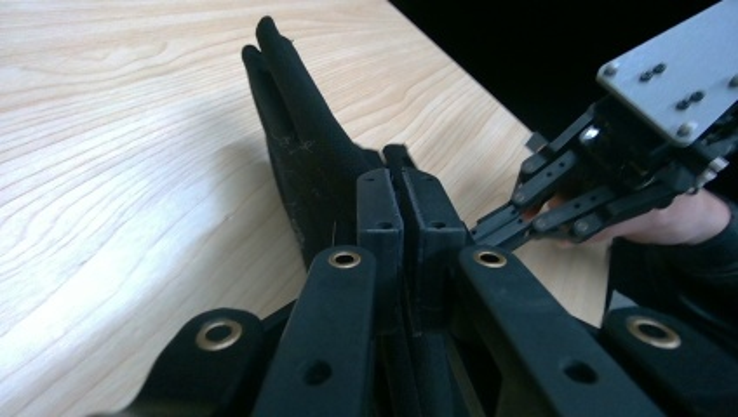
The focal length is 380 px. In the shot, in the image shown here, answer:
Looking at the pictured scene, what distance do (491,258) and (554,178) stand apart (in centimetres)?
18.7

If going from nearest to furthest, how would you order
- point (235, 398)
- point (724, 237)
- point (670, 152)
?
point (235, 398) → point (670, 152) → point (724, 237)

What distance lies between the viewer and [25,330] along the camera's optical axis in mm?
131

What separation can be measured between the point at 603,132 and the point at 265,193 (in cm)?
20.2

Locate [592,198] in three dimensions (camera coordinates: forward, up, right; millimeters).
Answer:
(225, 6, 134)

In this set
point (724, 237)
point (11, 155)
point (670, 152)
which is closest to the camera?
point (11, 155)

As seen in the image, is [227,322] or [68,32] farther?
[68,32]

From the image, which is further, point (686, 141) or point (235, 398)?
point (686, 141)

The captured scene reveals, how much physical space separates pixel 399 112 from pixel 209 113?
0.16 metres

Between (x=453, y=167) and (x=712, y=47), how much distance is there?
17.4cm

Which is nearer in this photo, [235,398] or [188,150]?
[235,398]

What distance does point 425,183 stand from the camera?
0.346 ft

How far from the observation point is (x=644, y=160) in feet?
0.66

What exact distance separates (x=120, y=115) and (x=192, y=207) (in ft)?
0.21

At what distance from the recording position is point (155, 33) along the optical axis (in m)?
0.24

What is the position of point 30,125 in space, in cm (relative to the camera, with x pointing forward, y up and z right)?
(17.1, 3.8, -15.5)

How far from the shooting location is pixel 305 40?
317mm

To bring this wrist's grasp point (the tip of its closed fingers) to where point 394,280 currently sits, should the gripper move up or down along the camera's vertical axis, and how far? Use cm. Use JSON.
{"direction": "down", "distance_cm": 2.1}

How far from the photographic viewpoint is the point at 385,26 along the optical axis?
41.1 cm

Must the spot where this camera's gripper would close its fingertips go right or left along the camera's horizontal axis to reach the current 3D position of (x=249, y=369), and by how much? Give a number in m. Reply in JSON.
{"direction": "left", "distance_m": 0.022}

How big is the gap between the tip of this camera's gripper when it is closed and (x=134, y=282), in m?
0.12

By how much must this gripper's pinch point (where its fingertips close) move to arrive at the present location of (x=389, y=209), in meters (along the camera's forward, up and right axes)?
(-0.016, -0.005, 0.000)

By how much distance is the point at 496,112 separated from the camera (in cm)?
43.0

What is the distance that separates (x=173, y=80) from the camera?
0.23 meters

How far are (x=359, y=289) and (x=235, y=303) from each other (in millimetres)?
121

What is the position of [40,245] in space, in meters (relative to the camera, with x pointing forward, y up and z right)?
(0.147, -0.015, -0.129)

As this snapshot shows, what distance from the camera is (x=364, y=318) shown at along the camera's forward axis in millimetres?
60
